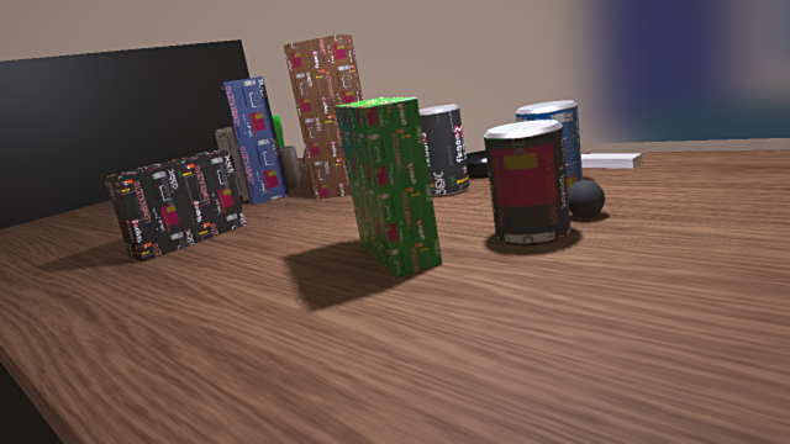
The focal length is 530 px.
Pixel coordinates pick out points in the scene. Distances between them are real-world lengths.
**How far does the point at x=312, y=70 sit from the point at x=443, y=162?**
25.9 centimetres.

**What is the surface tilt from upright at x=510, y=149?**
0 deg.

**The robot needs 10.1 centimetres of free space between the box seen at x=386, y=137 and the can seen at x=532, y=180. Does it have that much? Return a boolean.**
False

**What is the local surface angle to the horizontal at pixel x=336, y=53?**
89 deg.

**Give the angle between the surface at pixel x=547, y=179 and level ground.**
90 deg.

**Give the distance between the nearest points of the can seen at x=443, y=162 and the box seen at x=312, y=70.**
11.0 centimetres.

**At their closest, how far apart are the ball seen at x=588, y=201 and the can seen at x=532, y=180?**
1.3 centimetres.

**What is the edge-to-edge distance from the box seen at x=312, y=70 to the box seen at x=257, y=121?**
6.9 centimetres.

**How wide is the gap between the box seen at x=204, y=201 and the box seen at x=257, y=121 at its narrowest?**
10.8 centimetres.

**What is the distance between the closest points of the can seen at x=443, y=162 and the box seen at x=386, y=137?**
15.9 centimetres.

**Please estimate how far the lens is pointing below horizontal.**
16 deg.

